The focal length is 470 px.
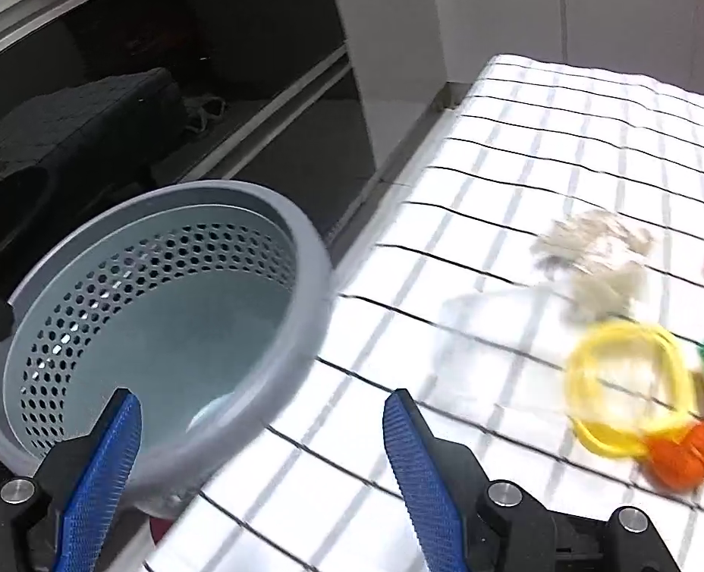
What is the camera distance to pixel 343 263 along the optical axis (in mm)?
928

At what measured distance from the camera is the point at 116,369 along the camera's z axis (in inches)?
15.77

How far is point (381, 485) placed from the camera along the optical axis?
0.649 feet

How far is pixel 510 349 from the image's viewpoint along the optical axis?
23.6cm

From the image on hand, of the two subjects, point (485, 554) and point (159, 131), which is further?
point (159, 131)

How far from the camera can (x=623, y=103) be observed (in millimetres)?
387

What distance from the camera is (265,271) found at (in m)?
0.390

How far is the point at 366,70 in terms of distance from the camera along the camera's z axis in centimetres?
84.3

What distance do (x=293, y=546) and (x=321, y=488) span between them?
1.19 inches

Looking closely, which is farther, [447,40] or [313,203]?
[447,40]

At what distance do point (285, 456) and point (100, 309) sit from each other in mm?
270

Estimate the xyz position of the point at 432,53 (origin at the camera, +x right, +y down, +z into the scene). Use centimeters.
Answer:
(23.6, -60.6, 111.6)

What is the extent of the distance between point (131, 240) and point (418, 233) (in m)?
0.249

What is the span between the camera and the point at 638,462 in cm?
18.0

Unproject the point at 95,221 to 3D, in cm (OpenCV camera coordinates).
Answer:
(-21.8, -5.8, 35.5)

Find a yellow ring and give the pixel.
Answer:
(623, 390)

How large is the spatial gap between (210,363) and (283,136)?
368mm
